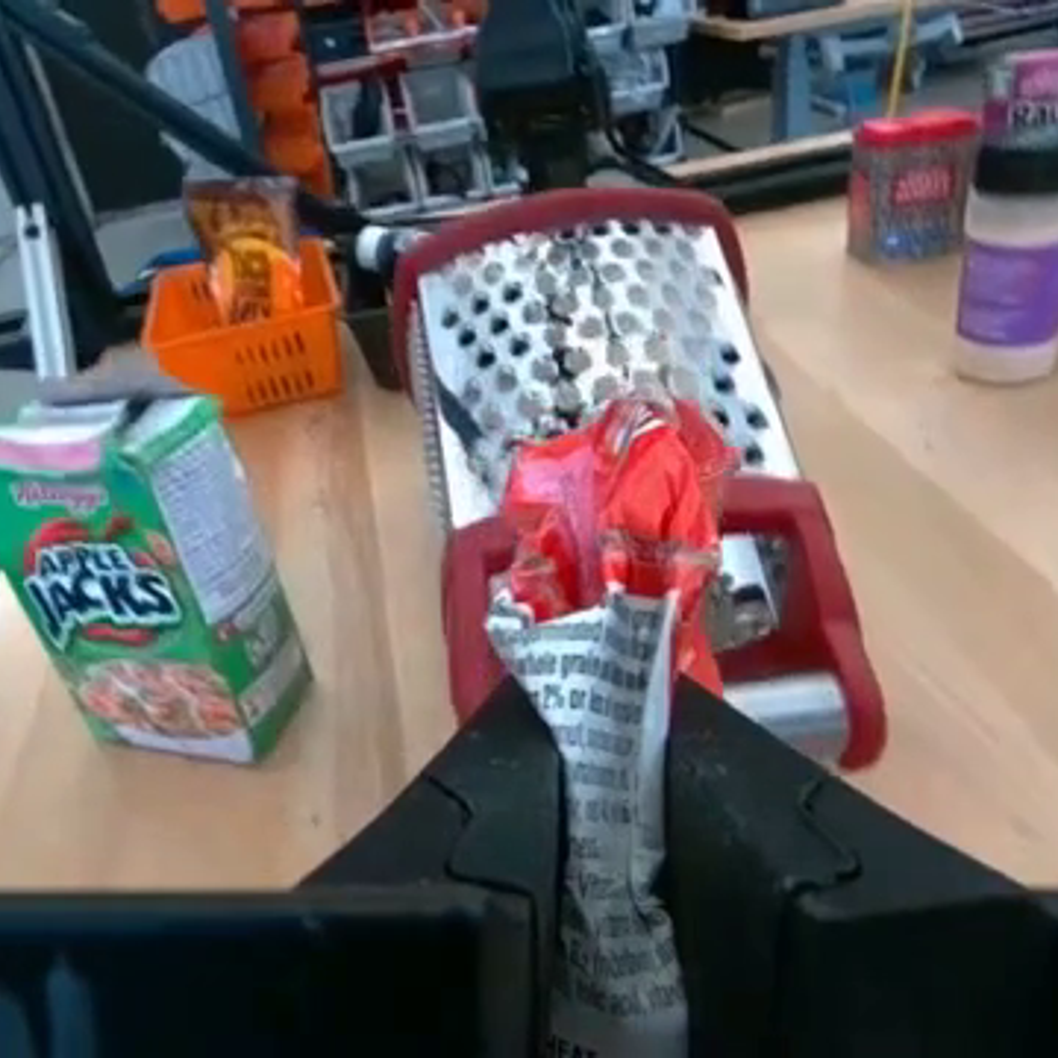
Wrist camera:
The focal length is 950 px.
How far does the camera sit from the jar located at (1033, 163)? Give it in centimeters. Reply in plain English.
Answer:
The depth of the jar located at (1033, 163) is 40.7 centimetres.
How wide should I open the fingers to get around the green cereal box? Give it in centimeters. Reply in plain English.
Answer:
The green cereal box is approximately 8.4 centimetres in width.
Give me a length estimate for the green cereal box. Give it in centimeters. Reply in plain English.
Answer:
The estimated length of the green cereal box is 12.5 centimetres.
